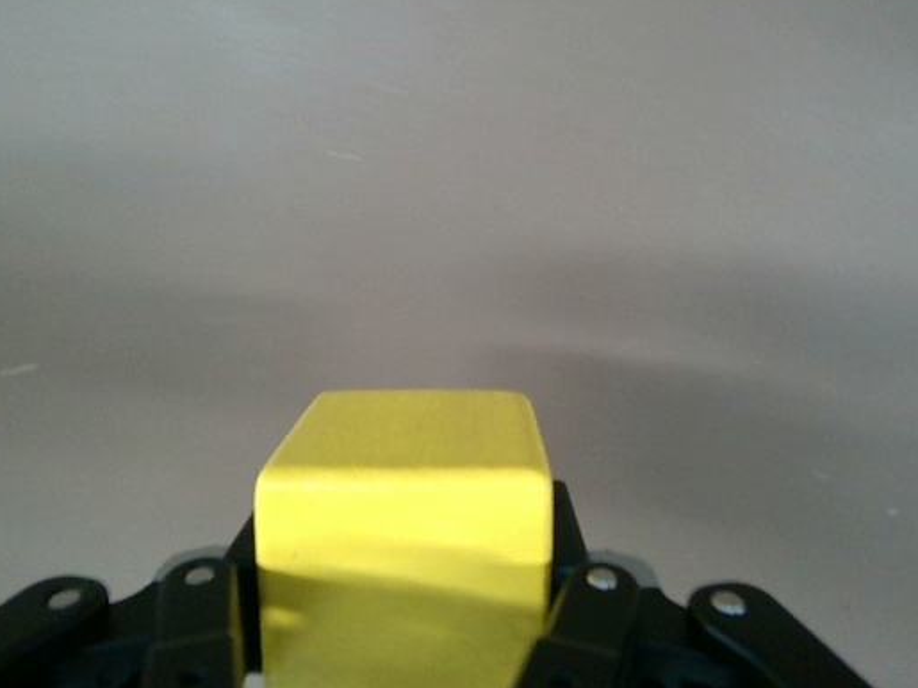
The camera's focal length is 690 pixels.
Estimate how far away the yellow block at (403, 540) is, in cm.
12.4
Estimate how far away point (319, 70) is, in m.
0.296
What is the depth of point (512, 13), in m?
0.286
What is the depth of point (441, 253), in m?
0.308
